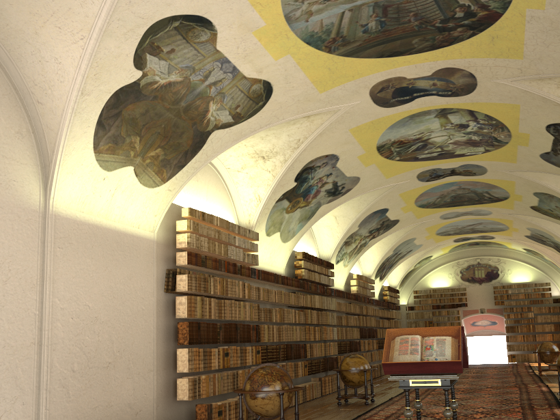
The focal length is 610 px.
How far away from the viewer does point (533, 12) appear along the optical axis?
404 inches

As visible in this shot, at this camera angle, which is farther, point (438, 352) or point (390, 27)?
point (390, 27)

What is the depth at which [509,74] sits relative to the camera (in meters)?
12.9

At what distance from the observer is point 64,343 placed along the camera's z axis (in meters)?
9.92

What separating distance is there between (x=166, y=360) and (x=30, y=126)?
18.6ft

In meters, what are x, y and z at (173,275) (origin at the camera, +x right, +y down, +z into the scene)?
(-2.36, 1.46, 13.52)

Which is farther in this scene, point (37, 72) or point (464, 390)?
point (464, 390)

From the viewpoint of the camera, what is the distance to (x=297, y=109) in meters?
13.8

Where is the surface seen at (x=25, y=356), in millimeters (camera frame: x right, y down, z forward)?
(-3847, 2215, 9221)

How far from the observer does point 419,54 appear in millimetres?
12439

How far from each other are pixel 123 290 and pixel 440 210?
18822 millimetres

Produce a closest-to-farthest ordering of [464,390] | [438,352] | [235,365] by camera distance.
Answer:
[438,352] → [235,365] → [464,390]

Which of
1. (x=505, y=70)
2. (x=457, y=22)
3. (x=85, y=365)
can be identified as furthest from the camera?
(x=505, y=70)

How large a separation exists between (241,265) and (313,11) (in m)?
7.12

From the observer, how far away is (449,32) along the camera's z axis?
1149cm

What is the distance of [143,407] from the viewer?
11.8m

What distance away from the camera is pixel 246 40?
35.4 feet

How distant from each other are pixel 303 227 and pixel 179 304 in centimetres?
792

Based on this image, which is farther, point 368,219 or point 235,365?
point 368,219

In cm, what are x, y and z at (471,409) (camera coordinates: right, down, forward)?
(466, 485, 1433)

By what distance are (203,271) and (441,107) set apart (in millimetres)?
7224

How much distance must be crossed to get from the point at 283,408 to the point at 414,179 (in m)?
13.0

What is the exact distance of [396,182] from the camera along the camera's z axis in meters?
21.4
